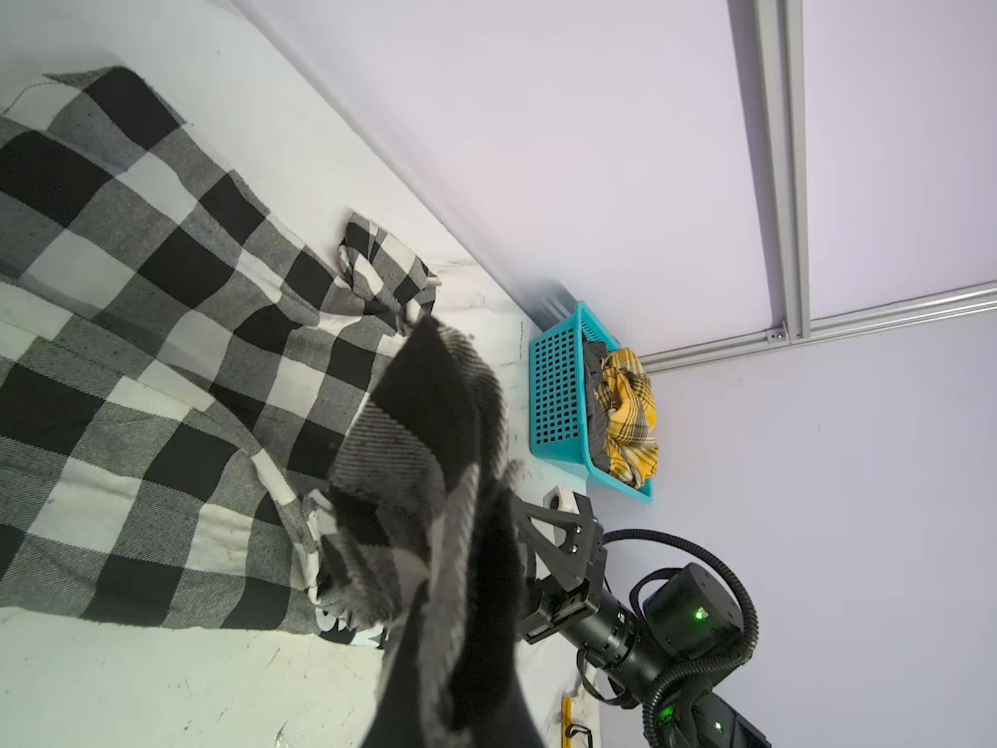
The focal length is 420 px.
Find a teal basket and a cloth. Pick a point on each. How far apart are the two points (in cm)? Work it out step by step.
Teal basket: pixel (554, 351), depth ≈ 67.9 cm
Cloth: pixel (126, 362), depth ≈ 24.4 cm
Offset across the image ≈ 35.0 cm
Depth offset = 67.9 - 24.4 = 43.5 cm
Straight-line distance = sqrt(offset across the image^2 + depth offset^2) = sqrt(35.0^2 + 43.5^2) = 55.8 cm
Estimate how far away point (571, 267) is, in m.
0.69
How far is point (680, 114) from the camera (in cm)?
45.6
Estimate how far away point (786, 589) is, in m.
0.66
